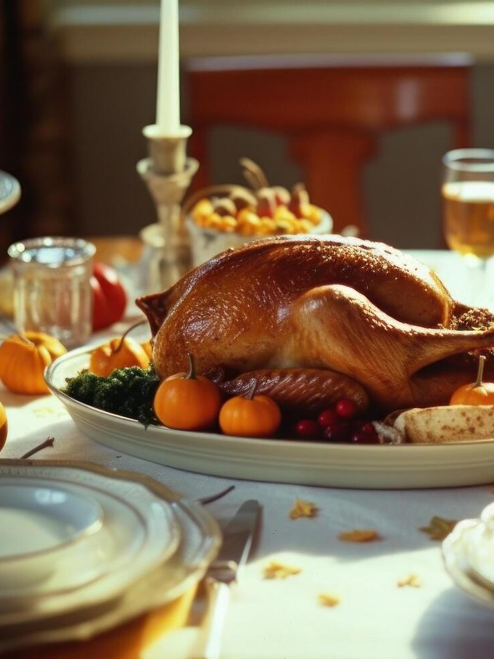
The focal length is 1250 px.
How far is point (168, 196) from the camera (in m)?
1.92
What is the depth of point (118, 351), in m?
1.50
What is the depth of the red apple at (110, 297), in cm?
186.6
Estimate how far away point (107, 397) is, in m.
1.38
